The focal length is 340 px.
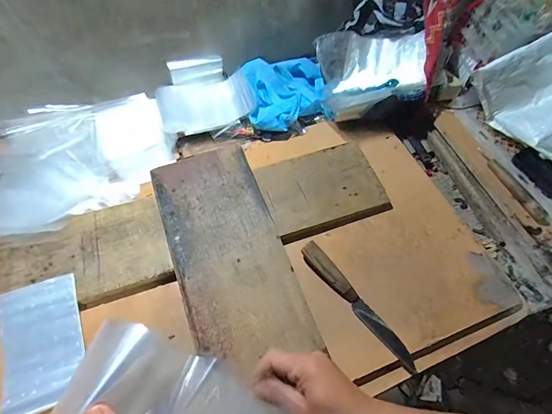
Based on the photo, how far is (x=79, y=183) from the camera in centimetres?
65.6

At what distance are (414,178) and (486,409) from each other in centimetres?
102.9

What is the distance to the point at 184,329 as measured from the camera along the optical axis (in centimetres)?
54.0

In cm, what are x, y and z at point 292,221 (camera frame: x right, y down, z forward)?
(3.0, 2.6, 62.0)

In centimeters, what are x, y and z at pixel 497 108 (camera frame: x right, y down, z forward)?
(46.3, -20.6, 70.5)

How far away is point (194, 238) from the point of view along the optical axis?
22.48 inches

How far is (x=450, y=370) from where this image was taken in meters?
1.246

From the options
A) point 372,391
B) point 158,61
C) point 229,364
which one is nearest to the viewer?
point 229,364

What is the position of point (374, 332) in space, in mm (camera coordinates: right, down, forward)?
(159, 202, 544)

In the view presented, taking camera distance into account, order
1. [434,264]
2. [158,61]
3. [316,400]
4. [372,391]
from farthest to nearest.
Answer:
[158,61] → [434,264] → [372,391] → [316,400]

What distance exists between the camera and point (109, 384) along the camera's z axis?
0.275m

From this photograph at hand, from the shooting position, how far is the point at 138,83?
720mm

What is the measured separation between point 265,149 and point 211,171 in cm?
16.6

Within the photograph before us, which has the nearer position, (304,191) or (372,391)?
(372,391)

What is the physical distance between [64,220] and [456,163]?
2.616ft

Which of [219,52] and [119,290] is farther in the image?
[219,52]

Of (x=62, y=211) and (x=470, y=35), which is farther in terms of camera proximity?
(x=470, y=35)

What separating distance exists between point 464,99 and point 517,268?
0.388 metres

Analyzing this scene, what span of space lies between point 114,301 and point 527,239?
749 mm

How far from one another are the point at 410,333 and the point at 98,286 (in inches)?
20.37

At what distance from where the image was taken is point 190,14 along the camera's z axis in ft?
2.125

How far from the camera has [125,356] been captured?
0.287 m

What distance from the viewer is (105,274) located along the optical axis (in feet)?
1.849
